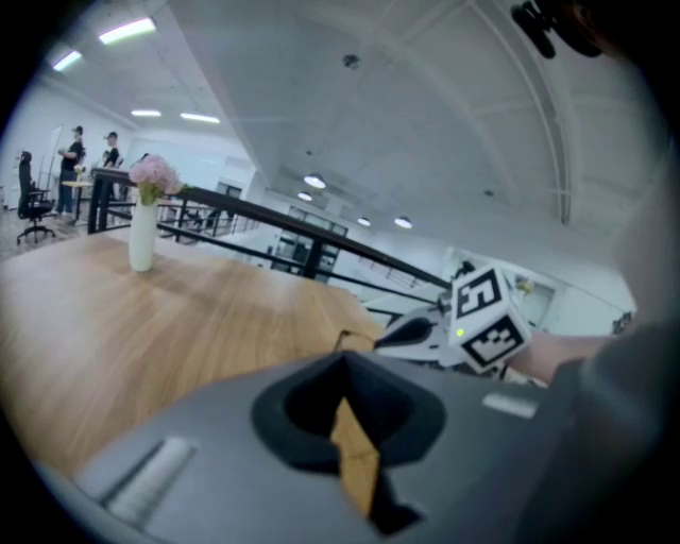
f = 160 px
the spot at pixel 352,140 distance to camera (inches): 123
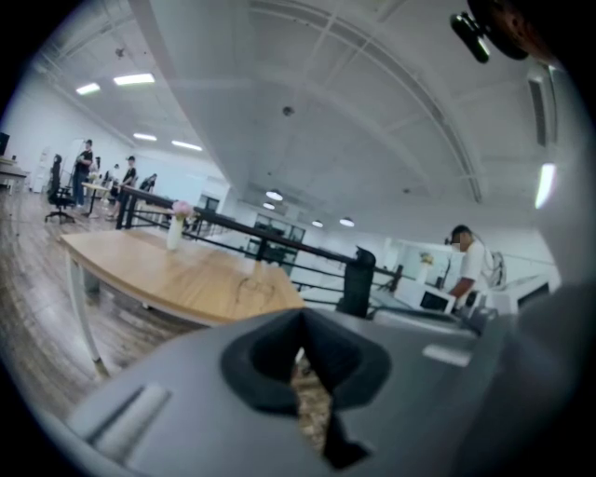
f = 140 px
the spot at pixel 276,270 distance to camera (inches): 42
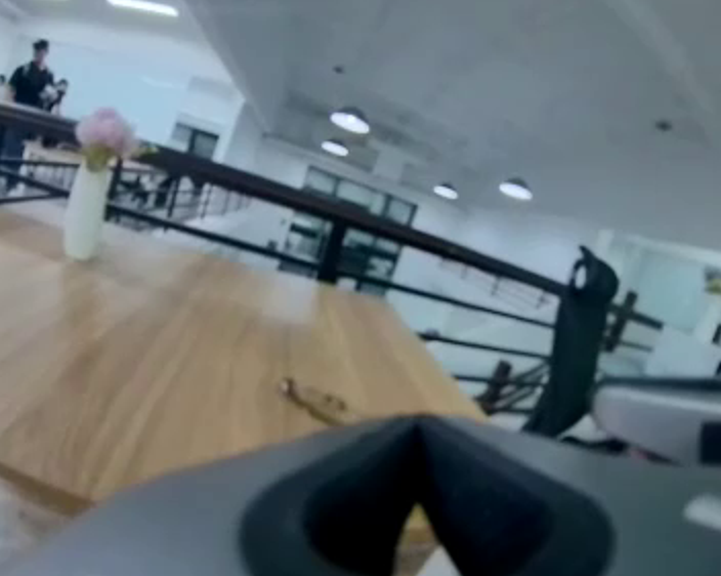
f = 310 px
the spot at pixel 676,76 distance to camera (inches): 69
